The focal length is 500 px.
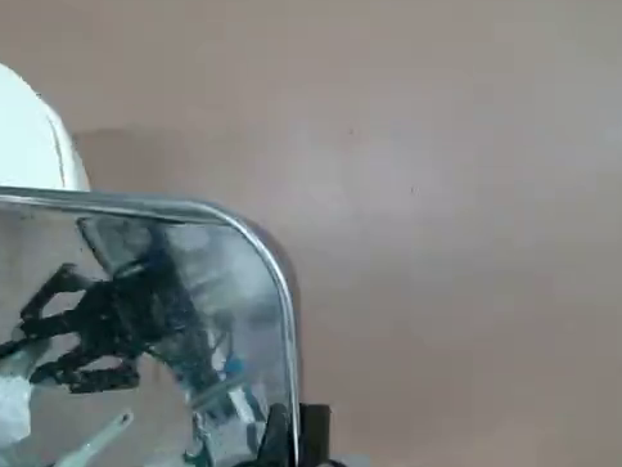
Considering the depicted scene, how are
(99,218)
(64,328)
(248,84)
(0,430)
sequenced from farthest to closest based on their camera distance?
(248,84), (0,430), (64,328), (99,218)

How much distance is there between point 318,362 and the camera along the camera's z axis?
0.541 m

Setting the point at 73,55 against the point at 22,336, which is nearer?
the point at 22,336

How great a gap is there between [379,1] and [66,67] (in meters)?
0.369

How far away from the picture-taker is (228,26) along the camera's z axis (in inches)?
22.21

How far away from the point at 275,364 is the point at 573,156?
0.668 meters

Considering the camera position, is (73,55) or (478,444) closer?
(73,55)

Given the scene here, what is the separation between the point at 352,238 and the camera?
57.2 cm

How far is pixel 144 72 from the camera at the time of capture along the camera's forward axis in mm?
532

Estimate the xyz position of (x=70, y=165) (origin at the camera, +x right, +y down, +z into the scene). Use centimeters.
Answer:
(-17.7, -5.0, 37.4)

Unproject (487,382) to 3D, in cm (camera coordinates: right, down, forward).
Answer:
(21.8, 18.4, 59.7)

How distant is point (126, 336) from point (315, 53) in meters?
0.496

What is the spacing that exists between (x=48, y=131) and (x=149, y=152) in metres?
0.162

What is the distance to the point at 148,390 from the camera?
0.167 meters

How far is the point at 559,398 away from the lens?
62.4cm

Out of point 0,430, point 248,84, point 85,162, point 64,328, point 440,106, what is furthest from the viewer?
point 440,106

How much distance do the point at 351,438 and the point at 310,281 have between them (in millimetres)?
180

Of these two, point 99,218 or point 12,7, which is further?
point 12,7

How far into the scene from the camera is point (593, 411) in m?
0.636

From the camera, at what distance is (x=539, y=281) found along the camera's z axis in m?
0.636

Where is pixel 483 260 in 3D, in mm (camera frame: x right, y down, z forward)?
(218, 34, 617)

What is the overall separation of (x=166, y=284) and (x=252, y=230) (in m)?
0.049

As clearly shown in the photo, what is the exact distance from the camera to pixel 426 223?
0.602m
